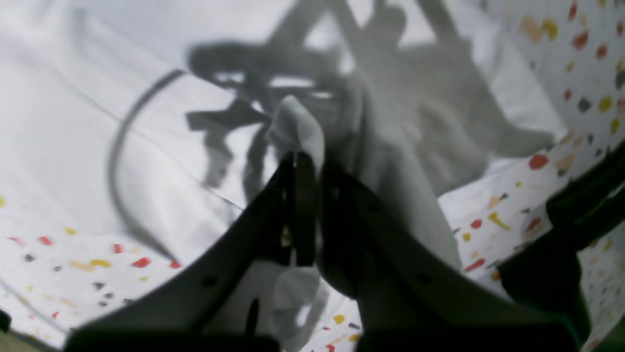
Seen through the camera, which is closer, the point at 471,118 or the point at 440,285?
the point at 440,285

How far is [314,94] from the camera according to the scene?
158 mm

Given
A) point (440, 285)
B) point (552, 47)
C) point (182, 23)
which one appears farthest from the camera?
point (552, 47)

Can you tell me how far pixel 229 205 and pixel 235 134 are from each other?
5.7 centimetres

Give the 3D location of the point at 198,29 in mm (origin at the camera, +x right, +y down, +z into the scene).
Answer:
(-59, -76, 138)

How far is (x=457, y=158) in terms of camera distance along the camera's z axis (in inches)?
8.15

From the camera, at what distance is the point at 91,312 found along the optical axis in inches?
8.27

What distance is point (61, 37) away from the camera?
12.6cm

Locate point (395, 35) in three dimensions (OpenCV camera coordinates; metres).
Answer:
(0.050, -0.085, 0.160)

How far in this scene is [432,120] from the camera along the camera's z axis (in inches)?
7.48

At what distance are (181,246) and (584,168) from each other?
0.360 meters

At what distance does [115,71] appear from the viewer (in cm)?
14.0

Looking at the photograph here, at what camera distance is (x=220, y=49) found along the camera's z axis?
14.4 centimetres

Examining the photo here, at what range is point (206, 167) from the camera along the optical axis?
0.571 feet

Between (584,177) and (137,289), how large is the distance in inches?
16.01

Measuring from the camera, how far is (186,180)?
178mm

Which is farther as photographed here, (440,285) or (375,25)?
(375,25)

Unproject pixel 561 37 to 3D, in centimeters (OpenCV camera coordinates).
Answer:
(17.6, -9.8, 18.6)

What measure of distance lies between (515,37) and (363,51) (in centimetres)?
11.0

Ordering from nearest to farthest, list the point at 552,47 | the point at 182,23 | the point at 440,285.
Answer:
the point at 440,285 → the point at 182,23 → the point at 552,47

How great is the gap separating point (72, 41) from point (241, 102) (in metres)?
0.084

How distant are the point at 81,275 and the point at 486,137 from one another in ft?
1.068

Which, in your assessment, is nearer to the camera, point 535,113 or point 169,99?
point 169,99
